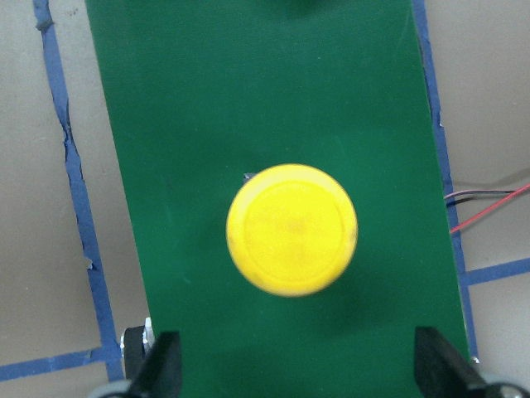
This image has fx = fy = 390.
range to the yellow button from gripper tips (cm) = 5.1
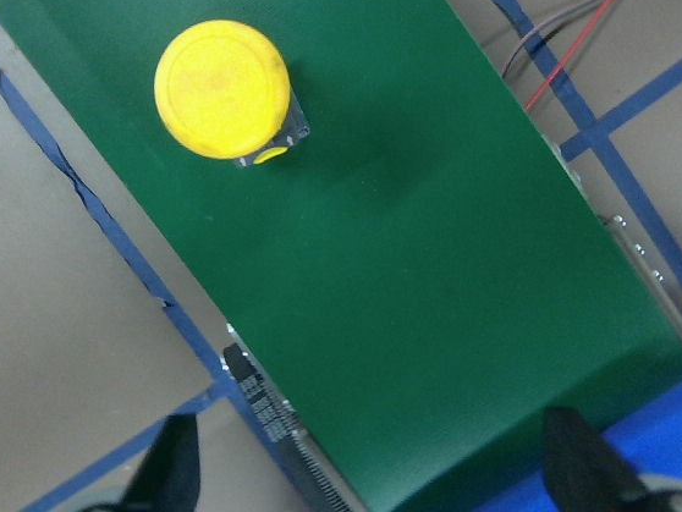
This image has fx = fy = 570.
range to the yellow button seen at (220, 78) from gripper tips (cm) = 10.5
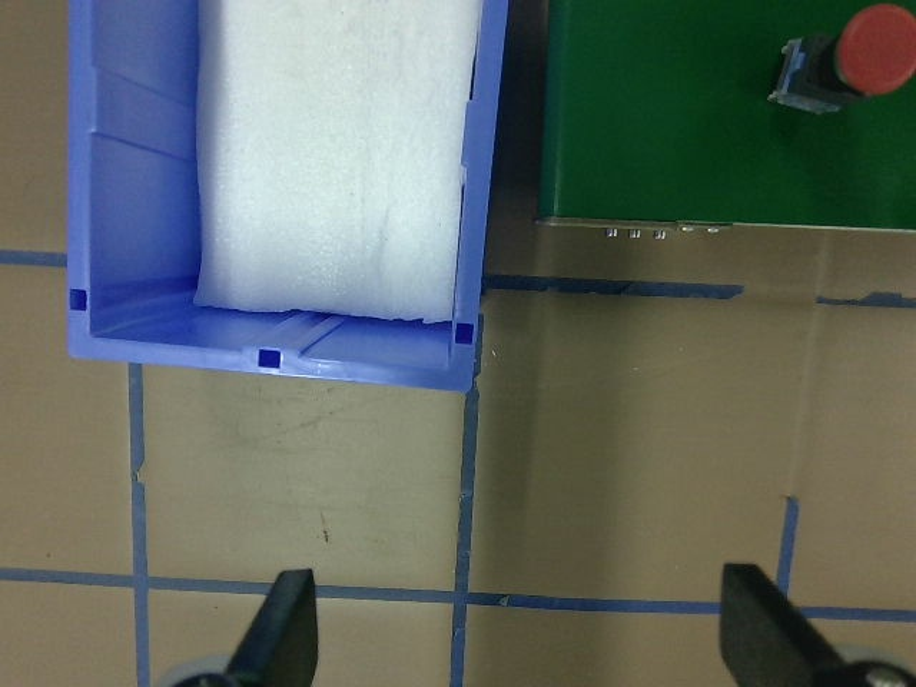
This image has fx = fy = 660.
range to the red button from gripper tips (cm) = 29.4
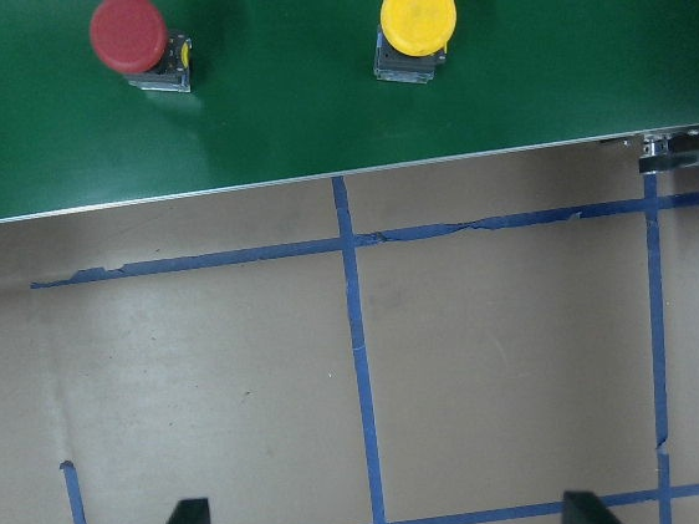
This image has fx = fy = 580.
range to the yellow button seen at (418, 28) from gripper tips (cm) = 26.6
